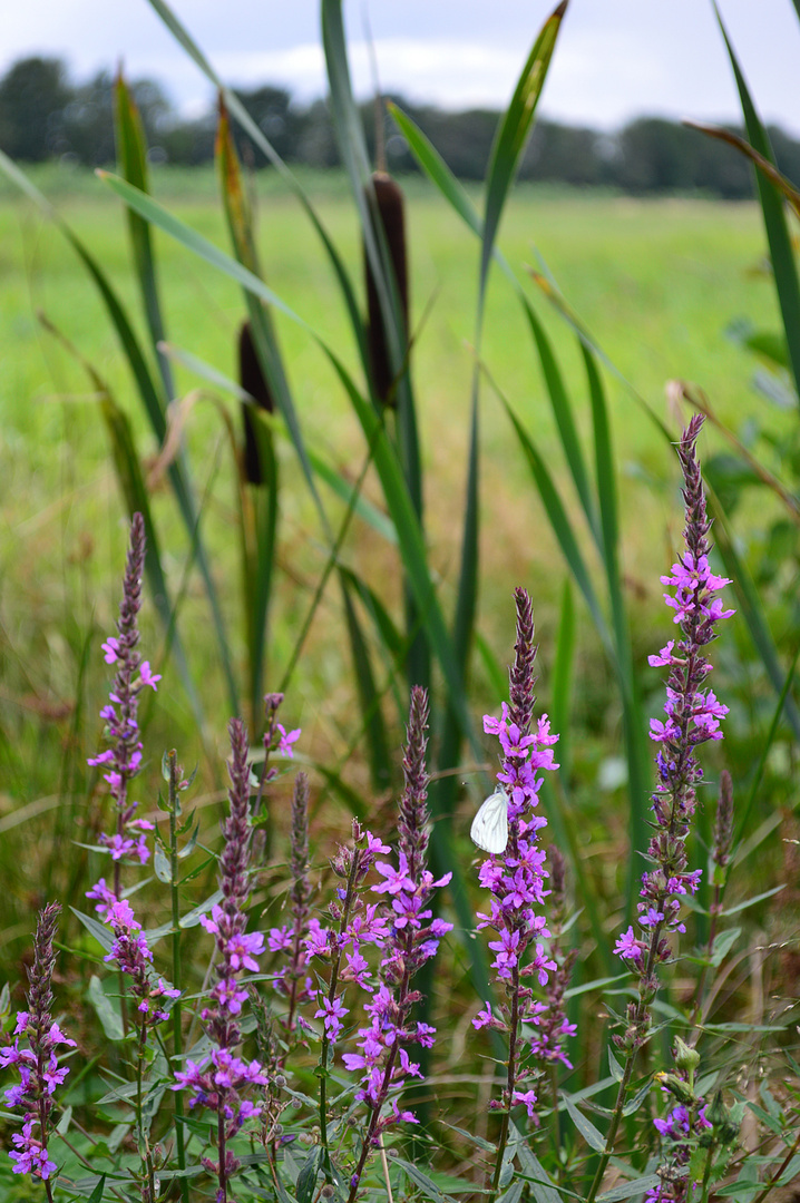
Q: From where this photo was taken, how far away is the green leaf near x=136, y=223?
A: 880 millimeters
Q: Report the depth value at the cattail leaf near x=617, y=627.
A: 769 millimeters
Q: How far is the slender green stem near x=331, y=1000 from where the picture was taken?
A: 550 millimeters
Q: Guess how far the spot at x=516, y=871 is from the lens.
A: 528 millimeters
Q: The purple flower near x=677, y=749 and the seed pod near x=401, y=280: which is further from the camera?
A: the seed pod
